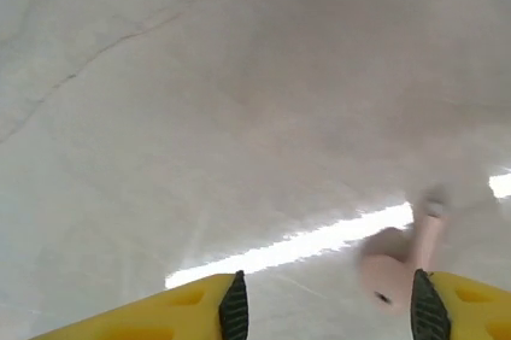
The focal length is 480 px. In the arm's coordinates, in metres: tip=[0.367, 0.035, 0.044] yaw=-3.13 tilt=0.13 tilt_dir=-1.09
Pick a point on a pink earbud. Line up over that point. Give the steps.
Pink earbud: at (401, 265)
Going straight down, the gripper lands at: (335, 206)
Gap right in the image: about 0.019 m
Gap up in the image: about -0.018 m
Image right, in the arm's axes = (cos(yaw), sin(yaw)) = (cos(-3.13), sin(-3.13)) = (-1.000, -0.012)
Image up, in the arm's axes = (-sin(yaw), cos(yaw)) = (0.012, -1.000)
Move = gap right * image right + gap up * image up = 0.019 * (-1.000, -0.012) + (-0.018) * (0.012, -1.000) = (-0.019, 0.018) m
Goal = tip + move = (0.367, 0.035) + (-0.019, 0.018) = (0.348, 0.053) m
Distance to move = sqrt((-0.019)^2 + 0.018^2) = 0.026 m
Lined up to begin with (within 0.02 m)? 0.026 >= 0.02, so no
